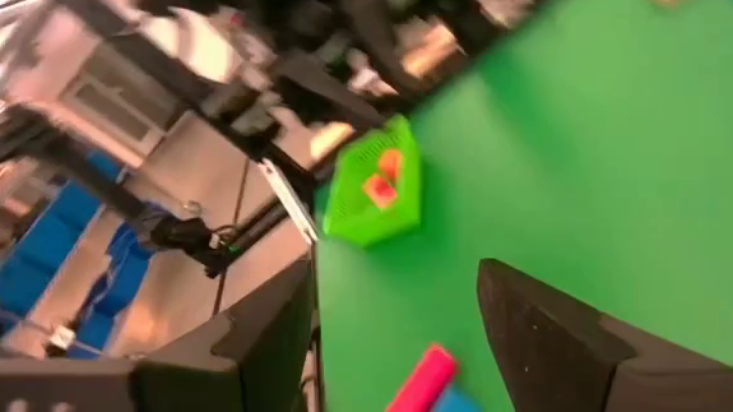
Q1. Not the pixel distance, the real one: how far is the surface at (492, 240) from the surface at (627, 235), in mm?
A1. Best guess: 113 mm.

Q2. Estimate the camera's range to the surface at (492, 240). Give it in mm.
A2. The surface at (492, 240) sits about 398 mm away.

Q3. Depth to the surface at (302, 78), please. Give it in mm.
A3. It's 260 mm away.

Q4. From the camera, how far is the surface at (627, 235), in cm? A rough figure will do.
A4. 32 cm or so.

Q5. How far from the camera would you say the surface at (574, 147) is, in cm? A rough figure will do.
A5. That's 39 cm.

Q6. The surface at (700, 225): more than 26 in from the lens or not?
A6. No

